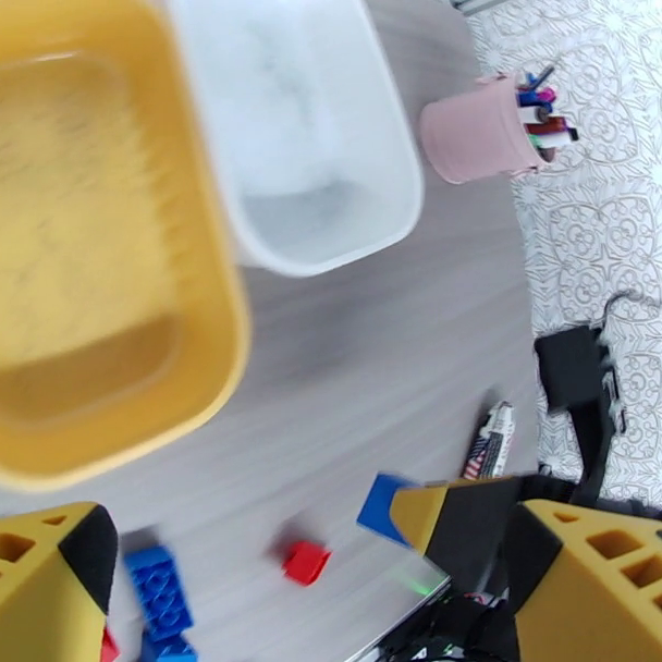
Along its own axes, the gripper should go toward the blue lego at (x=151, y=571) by 3.6 inches to the left and 6.6 inches down.
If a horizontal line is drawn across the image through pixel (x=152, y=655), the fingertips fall above it.
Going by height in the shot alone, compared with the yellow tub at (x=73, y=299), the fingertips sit lower.
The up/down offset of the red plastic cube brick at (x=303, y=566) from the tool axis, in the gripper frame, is 8.6 inches down.
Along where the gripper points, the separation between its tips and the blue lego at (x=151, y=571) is 3.5 inches.
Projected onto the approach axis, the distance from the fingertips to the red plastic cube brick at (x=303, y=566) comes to 5.1 inches.
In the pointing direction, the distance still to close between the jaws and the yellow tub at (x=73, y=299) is 6.2 inches.
